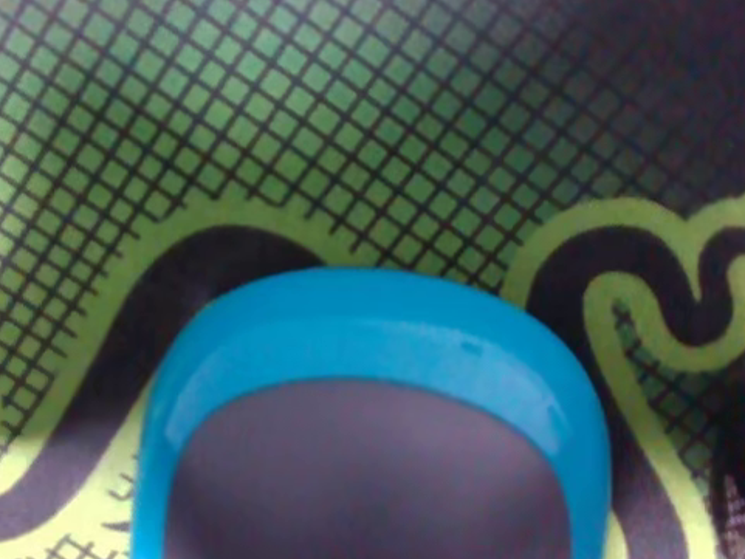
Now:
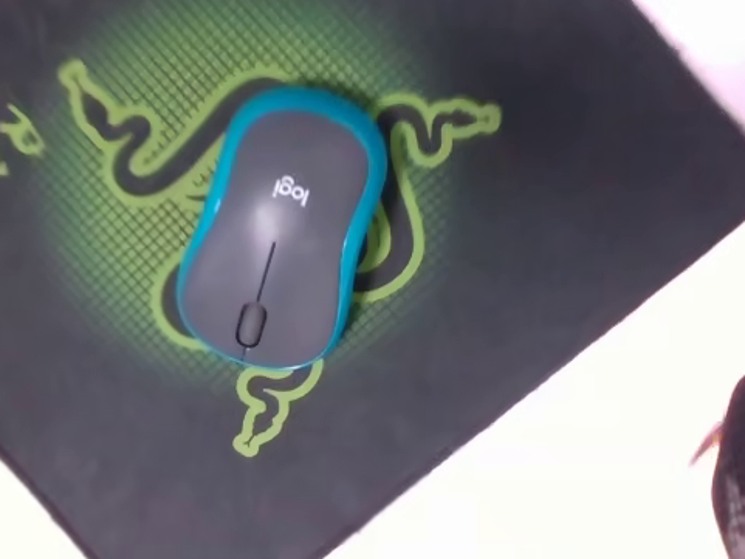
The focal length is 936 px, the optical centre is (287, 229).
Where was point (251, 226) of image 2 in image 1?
out of view
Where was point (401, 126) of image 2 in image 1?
[613, 283]
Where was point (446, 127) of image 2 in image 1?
[744, 265]
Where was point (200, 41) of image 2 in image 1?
[28, 168]
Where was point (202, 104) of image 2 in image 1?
[79, 319]
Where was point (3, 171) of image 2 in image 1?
out of view
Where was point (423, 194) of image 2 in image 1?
[699, 437]
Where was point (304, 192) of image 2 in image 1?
out of view
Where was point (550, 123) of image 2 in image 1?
out of view
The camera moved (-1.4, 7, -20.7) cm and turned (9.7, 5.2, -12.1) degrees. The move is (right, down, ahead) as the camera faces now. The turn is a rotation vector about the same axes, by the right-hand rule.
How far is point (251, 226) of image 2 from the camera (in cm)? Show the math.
Same point in image 1: out of view, so can't triangulate
Estimated depth ~ 29.8 cm
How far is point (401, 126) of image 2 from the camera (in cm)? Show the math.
Same point in image 1: (613, 283)
Lens distortion: small
With the camera's turn undone = (613, 283) rotated by (-9.7, -5.2, 12.1) degrees = (494, 500)
Disparity in y = 500 - 126 = 374 px
Pixels from centre = 500 - 229 = 271 px
Depth = (focal length * move down - pixels from centre * move ahead) / disparity = (936 * 7 - 271 * (-20.7)) / 374 = (6552 - (-5609.7)) / 374 = 12161.7 / 374 = 32.5 cm
